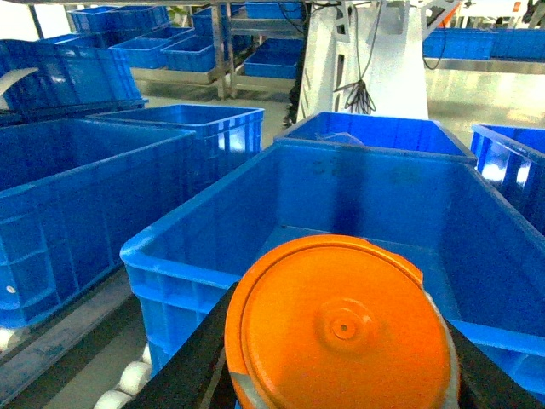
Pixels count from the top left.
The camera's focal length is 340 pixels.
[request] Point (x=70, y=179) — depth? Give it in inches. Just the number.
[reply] 15.9
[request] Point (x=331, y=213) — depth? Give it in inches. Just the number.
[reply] 25.0
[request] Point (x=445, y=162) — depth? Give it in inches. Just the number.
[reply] 22.1
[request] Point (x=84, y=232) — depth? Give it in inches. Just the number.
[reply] 17.6
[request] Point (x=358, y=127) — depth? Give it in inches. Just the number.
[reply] 39.6
